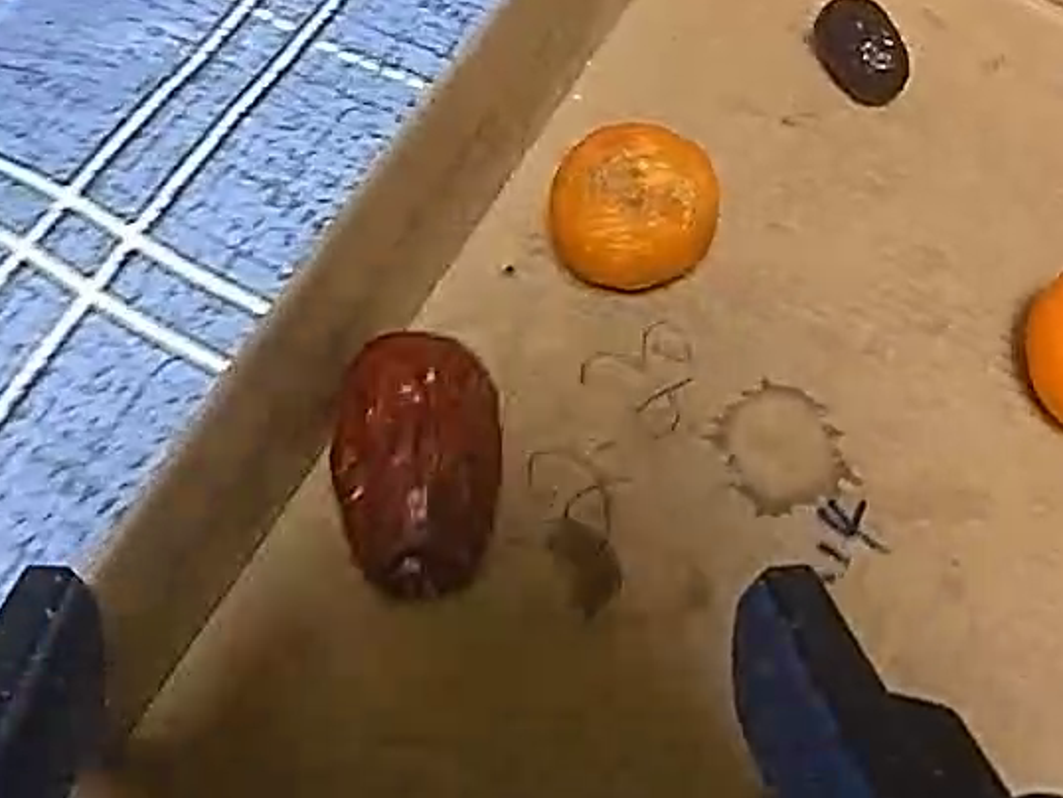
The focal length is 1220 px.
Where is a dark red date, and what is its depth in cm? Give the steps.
Location: (421, 421)
Endpoints: (414, 332), (414, 599)
Apparent size = 599 - 332 = 267 px
True size ≈ 4.3 cm
Depth = focal length × true size / apparent size = 1220 × 4.3 / 267 = 19.6 cm
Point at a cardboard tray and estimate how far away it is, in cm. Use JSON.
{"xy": [498, 797], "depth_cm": 17.2}
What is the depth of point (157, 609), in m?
0.173
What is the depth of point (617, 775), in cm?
17.4
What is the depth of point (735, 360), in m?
0.224
